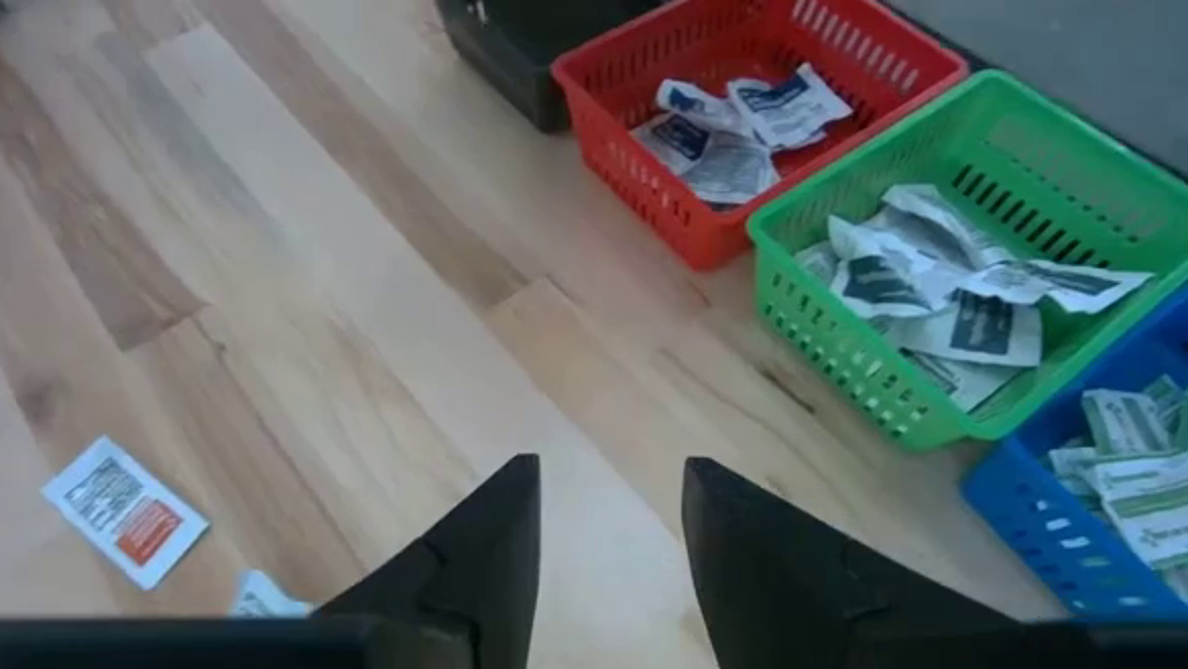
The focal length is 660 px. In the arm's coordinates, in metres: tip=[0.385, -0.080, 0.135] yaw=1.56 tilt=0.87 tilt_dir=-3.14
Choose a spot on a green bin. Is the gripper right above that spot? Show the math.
Green bin: pixel (1048, 184)
Spot straight below the gripper: (586, 617)
Gap right in the picture ~ 0.206 m
Gap up in the picture ~ 0.175 m
Picture right, in the arm's axes = (cos(yaw), sin(yaw)) = (cos(1.56), sin(1.56)) = (0.011, 1.000)
Picture up, in the arm's axes = (-sin(yaw), cos(yaw)) = (-1.000, 0.011)
Move = gap right * picture right + gap up * picture up = 0.206 * (0.011, 1.000) + 0.175 * (-1.000, 0.011) = (-0.173, 0.208) m
Goal = tip + move = (0.385, -0.080) + (-0.173, 0.208) = (0.212, 0.128) m
Length of the move = sqrt((-0.173)**2 + 0.208**2) = 0.271 m
Lined up (within 0.02 m)? 0.271 >= 0.02, so no
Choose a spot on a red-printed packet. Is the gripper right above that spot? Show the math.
Red-printed packet: pixel (131, 517)
Spot straight below the gripper: (586, 617)
Gap right in the picture ~ -0.172 m
Gap up in the picture ~ 0.034 m
Picture right, in the arm's axes = (cos(yaw), sin(yaw)) = (cos(1.56), sin(1.56)) = (0.011, 1.000)
Picture up, in the arm's axes = (-sin(yaw), cos(yaw)) = (-1.000, 0.011)
Move = gap right * picture right + gap up * picture up = -0.172 * (0.011, 1.000) + 0.034 * (-1.000, 0.011) = (-0.036, -0.172) m
Goal = tip + move = (0.385, -0.080) + (-0.036, -0.172) = (0.349, -0.252) m
Length of the move = sqrt((-0.036)**2 + (-0.172)**2) = 0.176 m
Lined up (within 0.02 m)? 0.176 >= 0.02, so no
